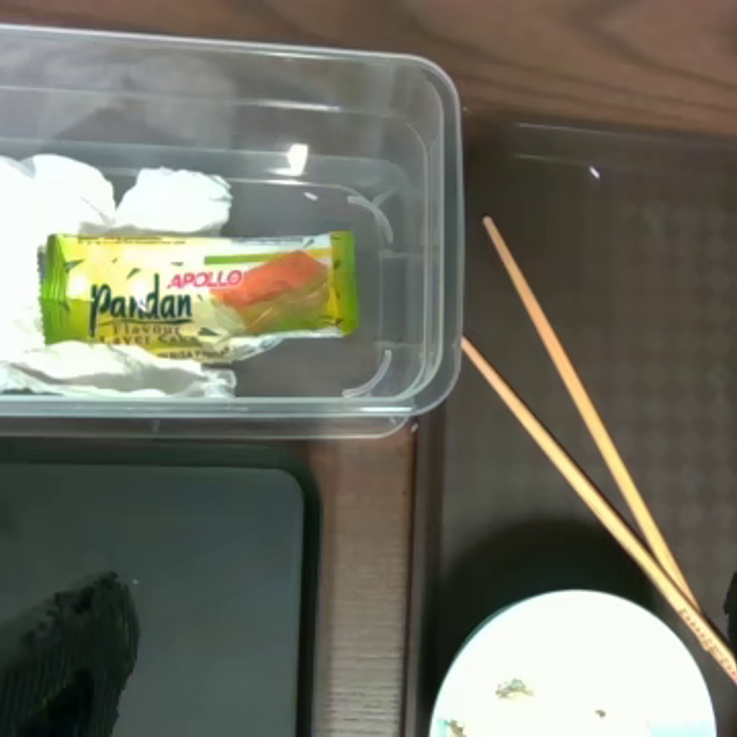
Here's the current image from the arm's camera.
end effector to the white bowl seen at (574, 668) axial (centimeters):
14.2
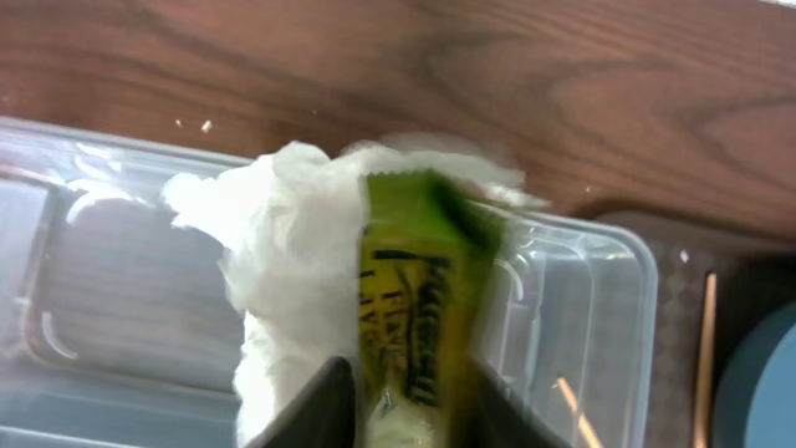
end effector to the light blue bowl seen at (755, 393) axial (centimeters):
8.9
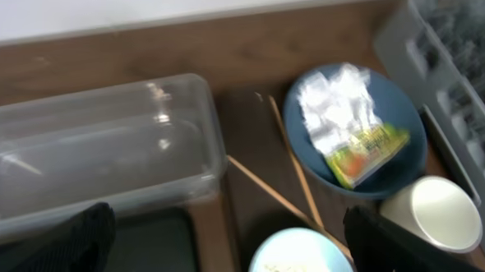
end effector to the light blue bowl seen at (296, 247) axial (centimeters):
15.7
